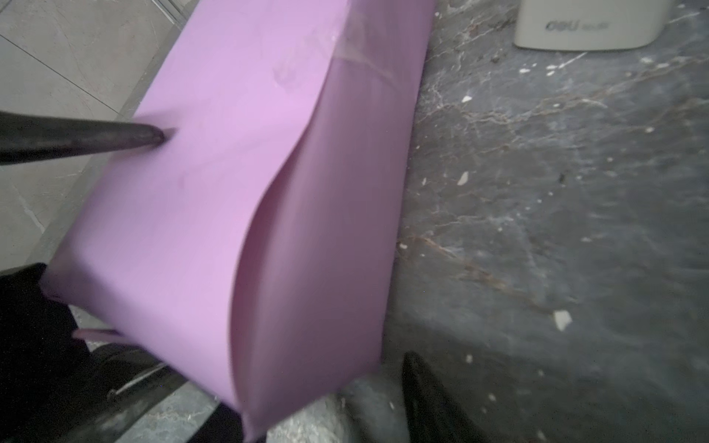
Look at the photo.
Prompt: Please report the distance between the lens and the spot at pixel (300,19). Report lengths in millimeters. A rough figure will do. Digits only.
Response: 91

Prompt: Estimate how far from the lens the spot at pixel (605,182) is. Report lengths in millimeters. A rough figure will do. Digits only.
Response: 91

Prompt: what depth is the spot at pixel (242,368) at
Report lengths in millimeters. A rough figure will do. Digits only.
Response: 59

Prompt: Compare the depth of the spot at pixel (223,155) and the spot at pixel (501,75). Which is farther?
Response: spot at pixel (501,75)

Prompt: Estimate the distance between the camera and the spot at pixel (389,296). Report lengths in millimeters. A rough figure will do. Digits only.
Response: 113

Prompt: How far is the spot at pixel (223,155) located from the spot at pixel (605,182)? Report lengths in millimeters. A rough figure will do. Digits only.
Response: 136

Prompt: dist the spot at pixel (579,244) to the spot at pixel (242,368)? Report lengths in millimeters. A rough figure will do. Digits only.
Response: 115

